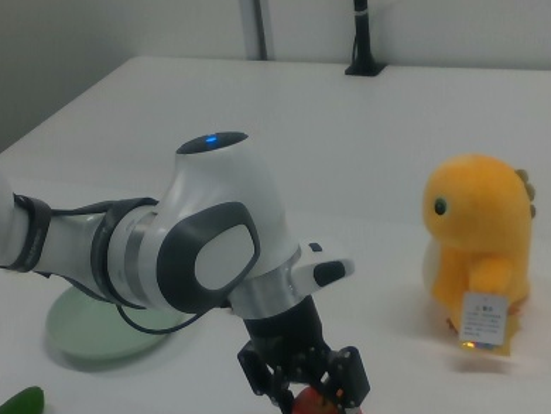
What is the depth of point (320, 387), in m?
0.882
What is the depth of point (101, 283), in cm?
79.0
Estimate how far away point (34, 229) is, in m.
0.749
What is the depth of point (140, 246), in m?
0.738
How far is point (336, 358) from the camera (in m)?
0.862
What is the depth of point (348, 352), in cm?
86.0
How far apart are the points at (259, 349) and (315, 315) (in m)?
0.067
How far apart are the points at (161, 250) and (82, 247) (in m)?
0.105
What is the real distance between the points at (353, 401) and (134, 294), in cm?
26.2
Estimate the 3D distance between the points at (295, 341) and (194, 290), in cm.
16.2
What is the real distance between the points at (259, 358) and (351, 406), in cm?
11.2
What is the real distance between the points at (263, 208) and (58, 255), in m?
0.191
